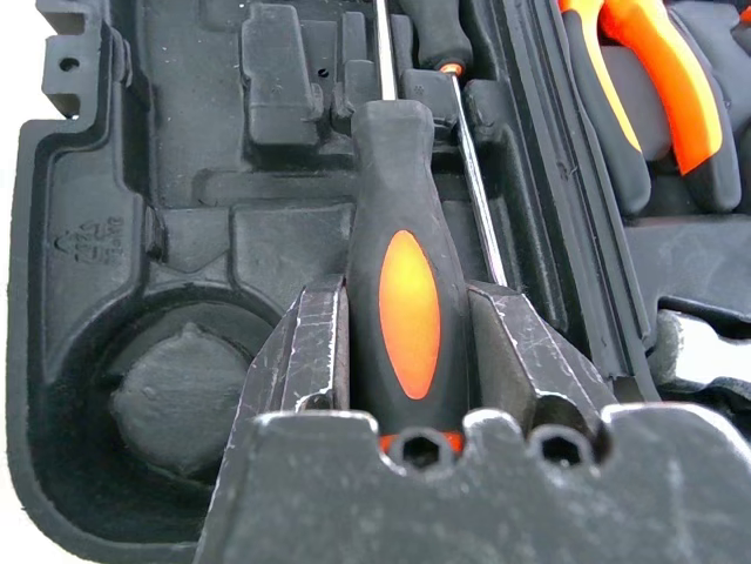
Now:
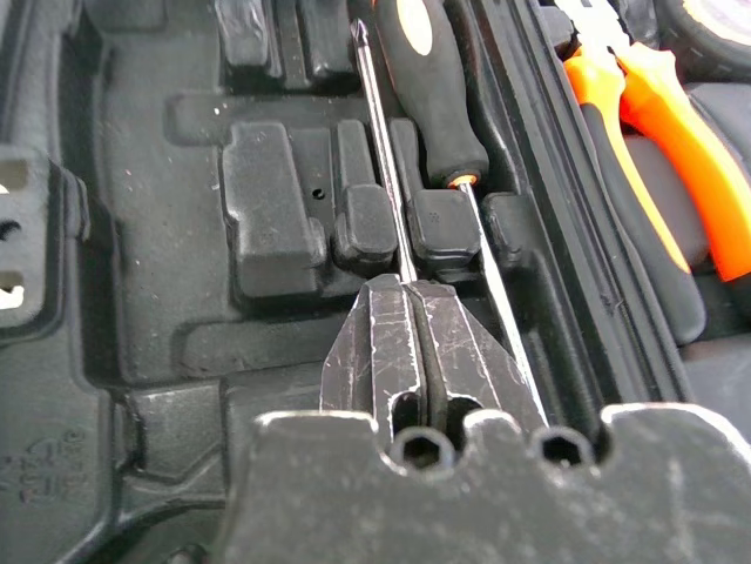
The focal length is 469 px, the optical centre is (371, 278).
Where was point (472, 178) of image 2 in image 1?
[457, 67]
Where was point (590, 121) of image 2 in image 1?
[570, 24]
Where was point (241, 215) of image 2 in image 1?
[254, 74]
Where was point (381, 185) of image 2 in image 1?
[376, 63]
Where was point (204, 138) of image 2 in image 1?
[229, 26]
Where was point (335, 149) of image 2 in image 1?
[339, 36]
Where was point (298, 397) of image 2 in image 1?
[290, 215]
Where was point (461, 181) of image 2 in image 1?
[448, 70]
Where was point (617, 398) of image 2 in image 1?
[562, 243]
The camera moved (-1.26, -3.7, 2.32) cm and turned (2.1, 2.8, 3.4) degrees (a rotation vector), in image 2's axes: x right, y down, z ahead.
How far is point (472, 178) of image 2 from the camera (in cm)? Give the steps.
Same point in image 1: (457, 67)
Lens distortion: small
With the camera's turn undone = (457, 67) rotated by (-2.1, -2.8, -3.4) degrees = (421, 85)
Disparity in y = 85 - 178 = -93 px
Pixels from centre = 85 - 278 = -193 px
Depth = (focal length · move down - pixels from centre · move ahead) / disparity = (469 · (-3.7) - (-193) · 2.32) / (-93) = (-1735.3 - (-447.76)) / (-93) = -1287.54 / (-93) = 13.8 cm
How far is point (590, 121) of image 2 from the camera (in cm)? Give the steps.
Same point in image 1: (570, 24)
Lens distortion: small
With the camera's turn undone = (570, 24) rotated by (-2.1, -2.8, -3.4) degrees = (526, 40)
Disparity in y = 40 - 121 = -81 px
Pixels from centre = 40 - 278 = -238 px
Depth = (focal length · move down - pixels from centre · move ahead) / disparity = (469 · (-3.7) - (-238) · 2.32) / (-81) = (-1735.3 - (-552.16)) / (-81) = -1183.14 / (-81) = 14.6 cm
